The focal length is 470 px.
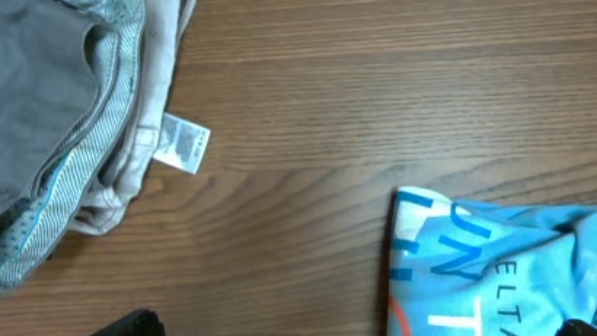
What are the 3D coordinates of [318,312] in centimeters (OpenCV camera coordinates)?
(1.6, 10.9, 35.9)

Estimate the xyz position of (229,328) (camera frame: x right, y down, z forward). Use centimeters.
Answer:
(-5.1, 12.1, 36.5)

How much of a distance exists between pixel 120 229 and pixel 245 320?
0.12 metres

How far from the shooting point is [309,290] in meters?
0.36

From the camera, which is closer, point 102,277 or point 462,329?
point 462,329

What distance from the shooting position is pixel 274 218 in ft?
1.21

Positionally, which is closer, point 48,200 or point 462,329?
point 462,329

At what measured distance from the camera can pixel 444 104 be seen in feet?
1.20

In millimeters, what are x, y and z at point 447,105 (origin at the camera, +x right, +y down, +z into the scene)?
(119, -50, 364)

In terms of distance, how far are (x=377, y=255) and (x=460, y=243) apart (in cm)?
7.2

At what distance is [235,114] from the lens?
38.2cm

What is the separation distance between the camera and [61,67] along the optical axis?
1.044 feet

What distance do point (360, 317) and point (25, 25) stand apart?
0.30m

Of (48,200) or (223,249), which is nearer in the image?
(48,200)

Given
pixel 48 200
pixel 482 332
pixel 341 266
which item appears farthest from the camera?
pixel 341 266

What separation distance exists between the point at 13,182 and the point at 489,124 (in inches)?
12.77

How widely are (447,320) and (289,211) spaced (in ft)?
0.48

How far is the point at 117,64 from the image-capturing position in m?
0.33

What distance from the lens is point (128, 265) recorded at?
1.241 feet

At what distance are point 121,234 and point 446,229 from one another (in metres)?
0.24

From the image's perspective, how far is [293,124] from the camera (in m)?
0.38

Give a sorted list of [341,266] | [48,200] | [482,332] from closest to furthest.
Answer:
[482,332], [48,200], [341,266]

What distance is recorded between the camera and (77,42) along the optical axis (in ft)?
0.98
